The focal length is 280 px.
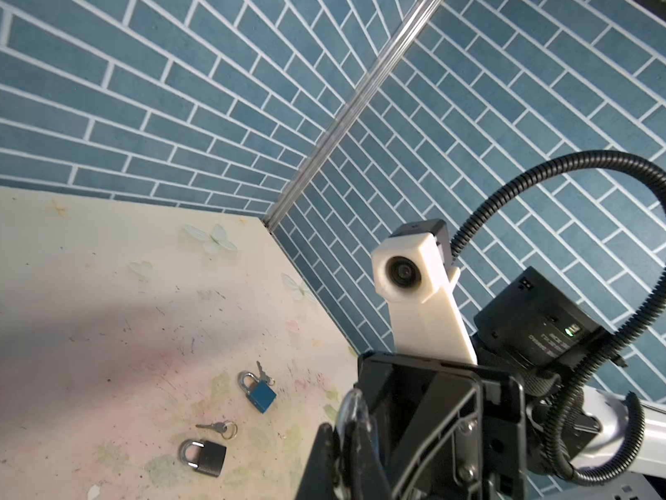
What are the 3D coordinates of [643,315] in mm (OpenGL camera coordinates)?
(167, -33, -143)

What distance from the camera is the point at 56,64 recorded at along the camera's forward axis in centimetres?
36.6

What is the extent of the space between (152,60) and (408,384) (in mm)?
515

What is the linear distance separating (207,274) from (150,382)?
0.225 meters

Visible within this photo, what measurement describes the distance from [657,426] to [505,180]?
502mm

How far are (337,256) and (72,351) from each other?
1.936 ft

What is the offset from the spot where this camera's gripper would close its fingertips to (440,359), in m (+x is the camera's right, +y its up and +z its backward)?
(0.057, 0.002, -0.058)

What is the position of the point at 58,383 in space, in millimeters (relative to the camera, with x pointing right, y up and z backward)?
(-291, -132, -296)

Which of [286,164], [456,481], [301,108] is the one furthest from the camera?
[286,164]

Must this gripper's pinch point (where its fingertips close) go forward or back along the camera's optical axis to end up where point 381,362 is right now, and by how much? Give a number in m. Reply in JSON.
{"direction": "forward", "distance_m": 0.065}

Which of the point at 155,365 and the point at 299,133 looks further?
the point at 299,133

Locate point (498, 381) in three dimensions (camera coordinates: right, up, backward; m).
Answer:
(0.081, -0.060, -0.130)

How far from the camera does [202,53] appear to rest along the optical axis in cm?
46.0

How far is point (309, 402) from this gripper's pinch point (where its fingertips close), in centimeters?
46.2

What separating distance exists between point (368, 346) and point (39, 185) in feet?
2.376

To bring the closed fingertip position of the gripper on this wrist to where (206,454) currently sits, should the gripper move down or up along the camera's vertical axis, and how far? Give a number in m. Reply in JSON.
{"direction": "down", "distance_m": 0.174}

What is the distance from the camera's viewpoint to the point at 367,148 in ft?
2.517

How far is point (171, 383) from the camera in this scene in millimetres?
369

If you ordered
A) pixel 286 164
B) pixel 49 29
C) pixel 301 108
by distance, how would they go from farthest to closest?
pixel 286 164 → pixel 301 108 → pixel 49 29

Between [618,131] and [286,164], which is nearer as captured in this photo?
[618,131]

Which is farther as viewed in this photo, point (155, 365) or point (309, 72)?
point (309, 72)

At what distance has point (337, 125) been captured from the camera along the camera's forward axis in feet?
2.564

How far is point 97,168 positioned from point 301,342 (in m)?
0.457

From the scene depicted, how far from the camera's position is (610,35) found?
539 millimetres

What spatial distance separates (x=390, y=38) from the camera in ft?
2.282

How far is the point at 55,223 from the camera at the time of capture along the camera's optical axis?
0.421m

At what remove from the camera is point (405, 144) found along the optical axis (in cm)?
72.0
